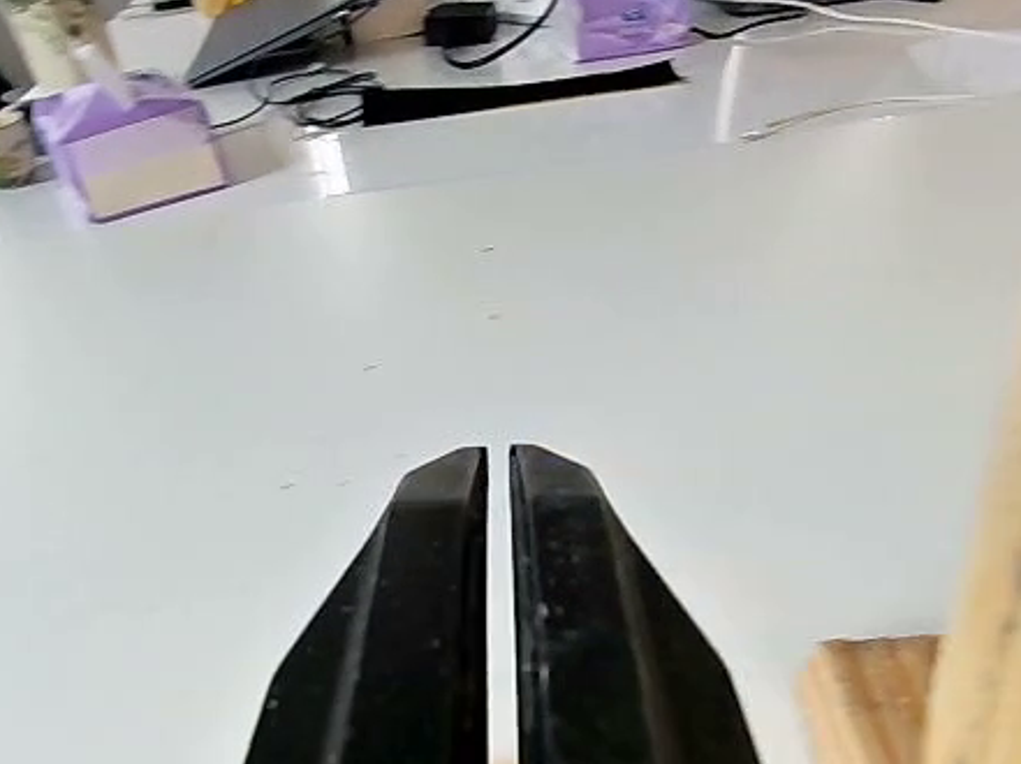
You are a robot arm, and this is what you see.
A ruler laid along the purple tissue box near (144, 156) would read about 4.1 in.
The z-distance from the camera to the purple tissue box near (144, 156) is 18.8 in.
